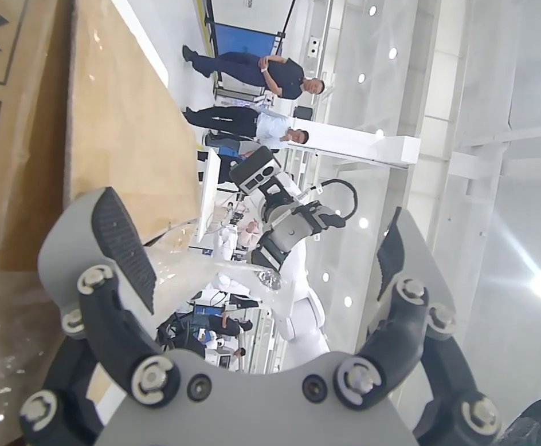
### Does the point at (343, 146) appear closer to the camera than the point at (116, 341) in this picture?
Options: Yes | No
No

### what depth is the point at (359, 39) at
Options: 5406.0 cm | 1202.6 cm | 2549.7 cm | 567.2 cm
567.2 cm

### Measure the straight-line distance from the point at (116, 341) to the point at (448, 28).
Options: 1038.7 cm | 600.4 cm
600.4 cm

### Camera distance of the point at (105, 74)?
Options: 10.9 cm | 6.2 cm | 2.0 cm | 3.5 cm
10.9 cm

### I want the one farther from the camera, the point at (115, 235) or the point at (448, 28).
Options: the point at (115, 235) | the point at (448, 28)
the point at (448, 28)

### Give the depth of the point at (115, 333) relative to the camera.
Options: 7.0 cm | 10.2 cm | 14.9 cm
7.0 cm

